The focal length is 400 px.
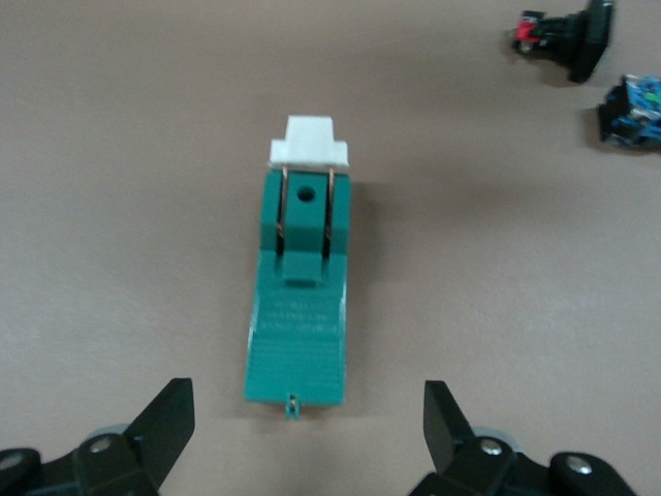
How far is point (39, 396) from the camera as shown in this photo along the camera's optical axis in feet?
0.622

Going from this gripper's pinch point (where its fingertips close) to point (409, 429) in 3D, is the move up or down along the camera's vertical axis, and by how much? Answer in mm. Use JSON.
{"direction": "down", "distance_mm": 24}

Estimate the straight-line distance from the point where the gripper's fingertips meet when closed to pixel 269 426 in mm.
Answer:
40

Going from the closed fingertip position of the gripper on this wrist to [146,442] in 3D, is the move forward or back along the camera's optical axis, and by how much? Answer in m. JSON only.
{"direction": "back", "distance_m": 0.049}

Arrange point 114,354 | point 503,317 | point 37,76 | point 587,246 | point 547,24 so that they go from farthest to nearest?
point 547,24
point 37,76
point 587,246
point 503,317
point 114,354

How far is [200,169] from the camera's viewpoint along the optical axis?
244 mm

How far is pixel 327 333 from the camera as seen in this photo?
7.13 inches

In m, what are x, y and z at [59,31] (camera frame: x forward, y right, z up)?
(0.281, -0.194, 0.156)

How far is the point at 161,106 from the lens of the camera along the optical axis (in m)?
0.261

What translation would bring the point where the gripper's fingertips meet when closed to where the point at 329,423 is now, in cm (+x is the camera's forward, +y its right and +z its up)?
(2.9, 0.9, -2.1)

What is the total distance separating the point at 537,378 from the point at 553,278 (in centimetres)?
6.0

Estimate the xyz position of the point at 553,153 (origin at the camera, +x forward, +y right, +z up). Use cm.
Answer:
(26.7, 14.7, 6.6)

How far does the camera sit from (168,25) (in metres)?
0.290

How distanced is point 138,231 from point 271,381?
0.120 metres

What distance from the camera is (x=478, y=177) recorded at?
0.836ft

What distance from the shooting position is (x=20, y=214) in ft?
0.739

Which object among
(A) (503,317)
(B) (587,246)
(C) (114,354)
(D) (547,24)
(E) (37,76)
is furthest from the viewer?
(D) (547,24)

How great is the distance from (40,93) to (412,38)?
261 millimetres

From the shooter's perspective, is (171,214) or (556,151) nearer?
(171,214)

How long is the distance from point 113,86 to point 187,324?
6.87 inches

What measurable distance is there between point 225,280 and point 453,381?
0.431 feet

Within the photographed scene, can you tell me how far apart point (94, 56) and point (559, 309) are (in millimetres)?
340

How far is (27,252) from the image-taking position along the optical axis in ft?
0.711

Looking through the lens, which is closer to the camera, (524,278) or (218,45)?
(524,278)

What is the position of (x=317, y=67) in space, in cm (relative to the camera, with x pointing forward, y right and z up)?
(28.3, -1.1, 13.1)

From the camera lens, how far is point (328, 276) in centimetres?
19.0

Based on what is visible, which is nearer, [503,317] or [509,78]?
[503,317]
